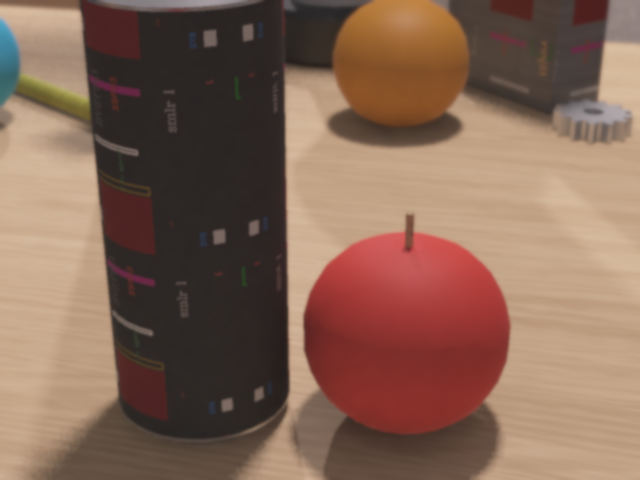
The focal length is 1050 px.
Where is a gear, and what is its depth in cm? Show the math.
Position in the image: (592, 121)
Opposite edges: (553, 119), (631, 124)
Size in pixels = √((631 − 553)² + (124 − 119)²) = 78 px
Physical size ≈ 4.0 cm
Distance = focal length × physical size ÷ size in pixels = 1050 × 4.0 ÷ 78 = 53.8 cm
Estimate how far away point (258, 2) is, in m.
0.260
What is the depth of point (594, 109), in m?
0.558
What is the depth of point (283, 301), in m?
0.306
